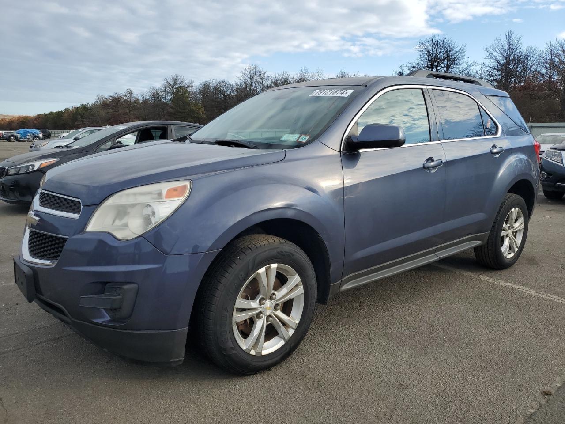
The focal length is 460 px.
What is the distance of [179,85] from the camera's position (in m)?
78.4

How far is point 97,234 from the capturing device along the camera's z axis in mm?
2180

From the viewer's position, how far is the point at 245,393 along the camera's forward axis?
241 cm

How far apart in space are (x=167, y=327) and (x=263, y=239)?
0.67 metres

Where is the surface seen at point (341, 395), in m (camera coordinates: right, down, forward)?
(0.31, 0.96, 2.39)

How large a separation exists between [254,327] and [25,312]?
6.41 feet

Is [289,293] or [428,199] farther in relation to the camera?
[428,199]

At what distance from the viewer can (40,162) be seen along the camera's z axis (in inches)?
287

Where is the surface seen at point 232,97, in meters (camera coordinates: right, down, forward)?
(-7.66, -17.66, 70.44)

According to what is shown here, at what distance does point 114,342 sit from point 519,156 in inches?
151

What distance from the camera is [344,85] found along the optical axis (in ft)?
11.2

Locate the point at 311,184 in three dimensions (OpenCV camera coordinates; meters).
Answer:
(0.17, -0.16, 2.69)

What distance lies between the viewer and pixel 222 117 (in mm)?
4023

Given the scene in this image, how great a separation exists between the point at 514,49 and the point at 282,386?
50.6 meters

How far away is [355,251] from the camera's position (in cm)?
295

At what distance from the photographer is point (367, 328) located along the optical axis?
3.19 m

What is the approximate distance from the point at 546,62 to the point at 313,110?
1916 inches

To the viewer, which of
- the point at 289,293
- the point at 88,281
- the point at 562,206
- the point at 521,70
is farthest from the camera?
the point at 521,70

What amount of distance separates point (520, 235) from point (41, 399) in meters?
4.31

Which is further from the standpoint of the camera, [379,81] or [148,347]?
[379,81]

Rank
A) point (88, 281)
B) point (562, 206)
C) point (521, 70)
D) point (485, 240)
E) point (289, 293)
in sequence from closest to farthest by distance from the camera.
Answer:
point (88, 281) → point (289, 293) → point (485, 240) → point (562, 206) → point (521, 70)

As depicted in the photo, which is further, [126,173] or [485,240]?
[485,240]

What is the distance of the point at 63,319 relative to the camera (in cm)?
235
